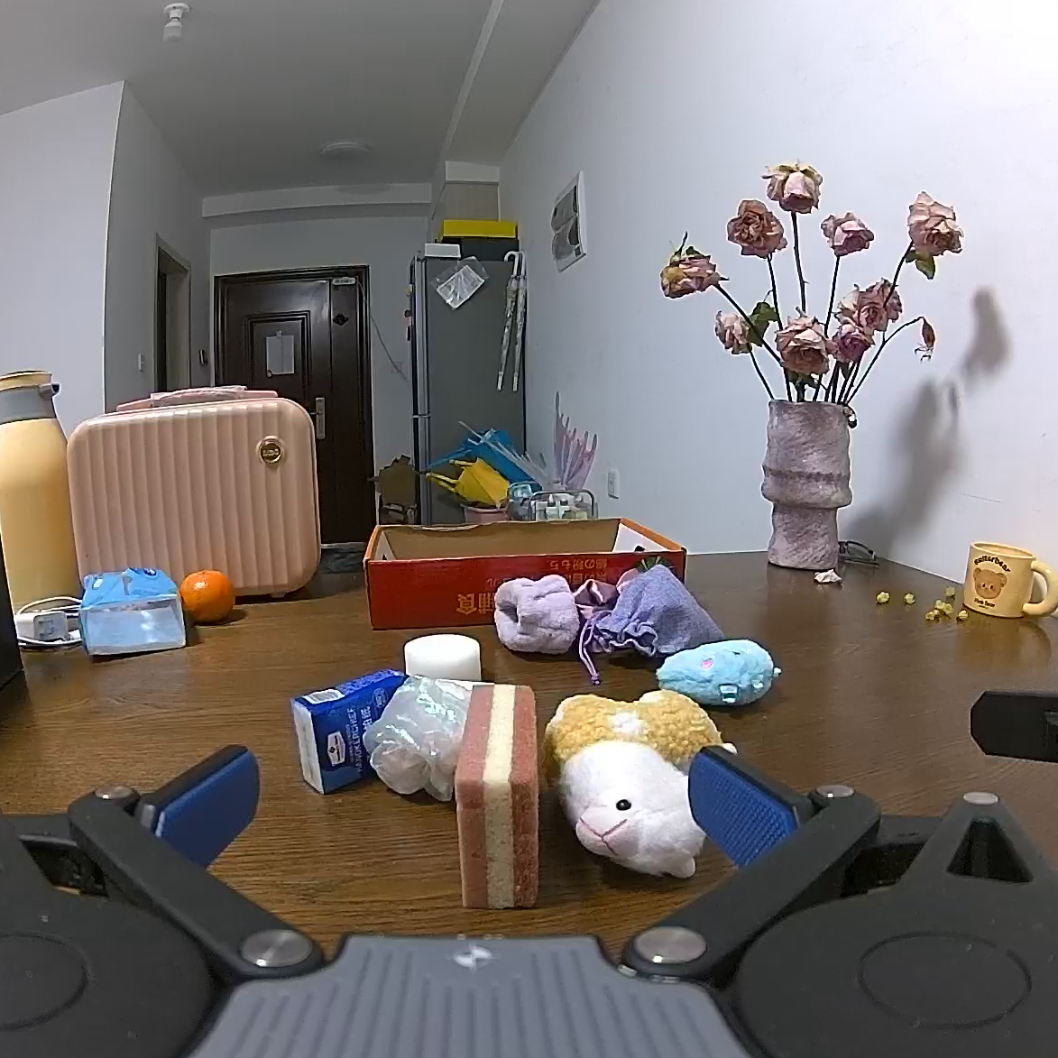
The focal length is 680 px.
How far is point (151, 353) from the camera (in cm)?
320.7
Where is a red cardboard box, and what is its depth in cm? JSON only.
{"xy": [431, 575], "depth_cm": 65.4}
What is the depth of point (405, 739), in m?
0.341
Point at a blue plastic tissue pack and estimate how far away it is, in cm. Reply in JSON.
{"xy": [331, 718], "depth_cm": 36.4}
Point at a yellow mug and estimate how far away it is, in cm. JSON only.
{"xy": [1002, 572], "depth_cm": 62.2}
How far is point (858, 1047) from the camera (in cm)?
4.0
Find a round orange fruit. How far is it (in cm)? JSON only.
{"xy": [206, 592], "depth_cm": 68.0}
